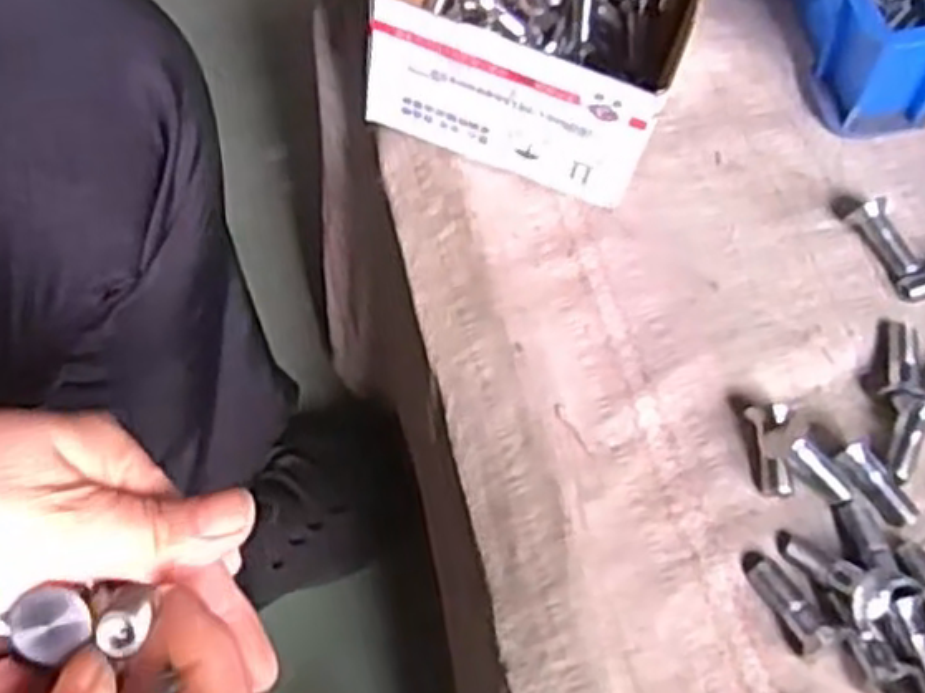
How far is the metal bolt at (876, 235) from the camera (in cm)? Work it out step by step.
Edges: (851, 197), (910, 275)
Real size ~ 4.3 cm
Size in pixels = sqrt((910 - 851)**2 + (275 - 197)**2) = 98 px
Focal length ~ 1080 px
Depth = focal length * real size / size in pixels = 1080 * 4.3 / 98 = 47.4 cm
